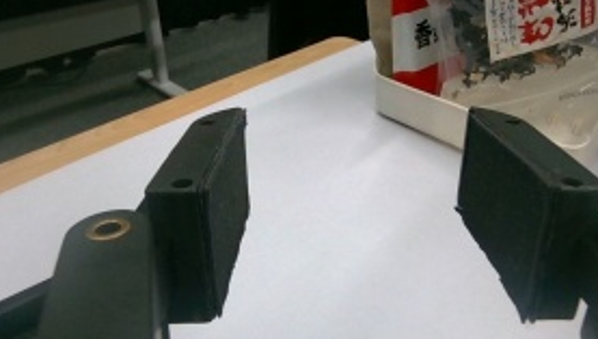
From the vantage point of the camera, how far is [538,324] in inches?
11.70

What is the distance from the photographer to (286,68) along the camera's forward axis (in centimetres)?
65.7

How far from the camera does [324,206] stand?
390mm

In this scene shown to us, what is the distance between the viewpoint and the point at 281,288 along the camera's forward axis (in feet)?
1.046

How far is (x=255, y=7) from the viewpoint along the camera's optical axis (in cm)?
285.4

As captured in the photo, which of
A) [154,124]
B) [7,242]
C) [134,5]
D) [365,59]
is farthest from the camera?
[134,5]

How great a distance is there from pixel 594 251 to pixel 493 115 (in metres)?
0.039

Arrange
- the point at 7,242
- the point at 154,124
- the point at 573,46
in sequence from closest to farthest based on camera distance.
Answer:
the point at 7,242 → the point at 573,46 → the point at 154,124

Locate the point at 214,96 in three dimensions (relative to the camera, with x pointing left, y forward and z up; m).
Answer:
(0.100, 0.570, 0.089)

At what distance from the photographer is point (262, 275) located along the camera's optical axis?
0.328m

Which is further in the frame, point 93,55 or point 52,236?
point 93,55

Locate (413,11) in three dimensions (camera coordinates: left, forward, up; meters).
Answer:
(-0.108, 0.435, 0.149)

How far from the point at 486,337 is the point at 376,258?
91 millimetres

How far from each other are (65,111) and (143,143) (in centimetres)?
158.3

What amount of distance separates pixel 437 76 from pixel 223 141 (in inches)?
16.83

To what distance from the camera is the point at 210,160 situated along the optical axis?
0.284 ft

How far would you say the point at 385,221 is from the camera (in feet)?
1.229

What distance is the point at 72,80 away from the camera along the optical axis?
6.731 ft

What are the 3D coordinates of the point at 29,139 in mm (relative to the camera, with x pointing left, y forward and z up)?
(933, 1673, 106)

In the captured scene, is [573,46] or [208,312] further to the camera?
[573,46]

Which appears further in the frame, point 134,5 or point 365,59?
point 134,5

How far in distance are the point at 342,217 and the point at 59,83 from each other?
200.1cm
